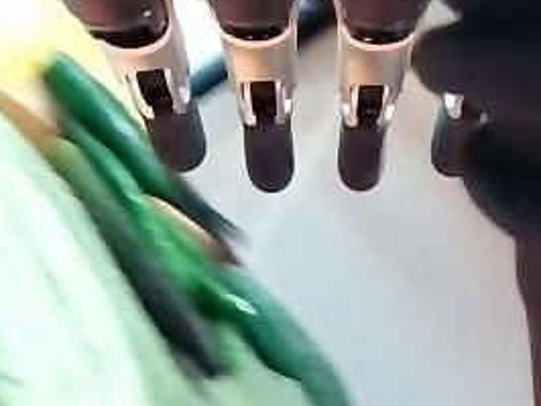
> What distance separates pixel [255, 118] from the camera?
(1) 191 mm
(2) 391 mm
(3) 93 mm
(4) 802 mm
(1) 191 mm
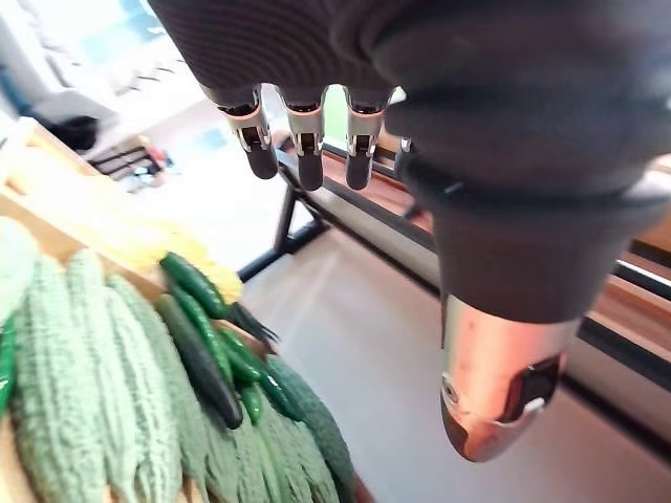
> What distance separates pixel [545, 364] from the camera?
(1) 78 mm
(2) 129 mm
(1) 78 mm
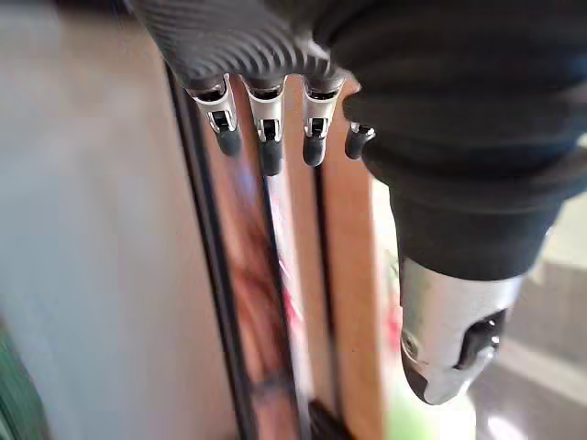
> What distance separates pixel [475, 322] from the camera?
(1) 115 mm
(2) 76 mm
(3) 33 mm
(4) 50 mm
(2) 76 mm
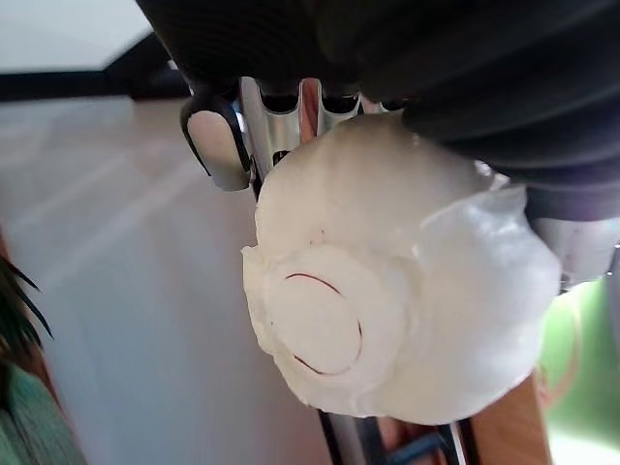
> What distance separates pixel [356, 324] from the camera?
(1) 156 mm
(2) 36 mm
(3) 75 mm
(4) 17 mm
(3) 75 mm
